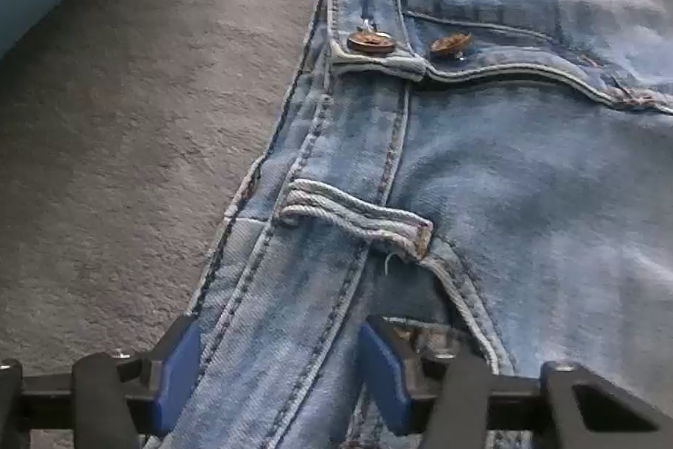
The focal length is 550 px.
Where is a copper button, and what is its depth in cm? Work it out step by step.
Pixel: (369, 42)
Endpoints: (348, 38), (395, 46)
Span in the image = √((395 - 348)² + (46 - 38)²) = 48 px
True span ≈ 1.9 cm
Distance from the camera = focal length × true span / span in the image = 550 × 1.9 / 48 = 21.8 cm
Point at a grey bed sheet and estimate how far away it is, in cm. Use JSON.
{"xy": [80, 188], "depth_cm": 20.5}
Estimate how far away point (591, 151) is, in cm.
17.6
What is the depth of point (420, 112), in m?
0.20
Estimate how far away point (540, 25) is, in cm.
20.8
